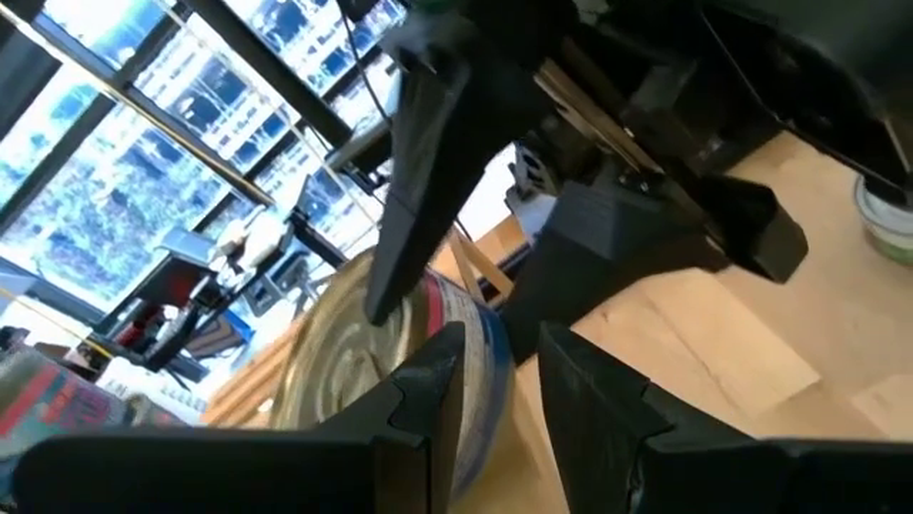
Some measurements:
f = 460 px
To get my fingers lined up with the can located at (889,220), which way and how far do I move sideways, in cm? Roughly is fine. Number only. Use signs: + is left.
-23

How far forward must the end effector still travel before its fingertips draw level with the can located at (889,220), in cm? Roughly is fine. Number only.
15

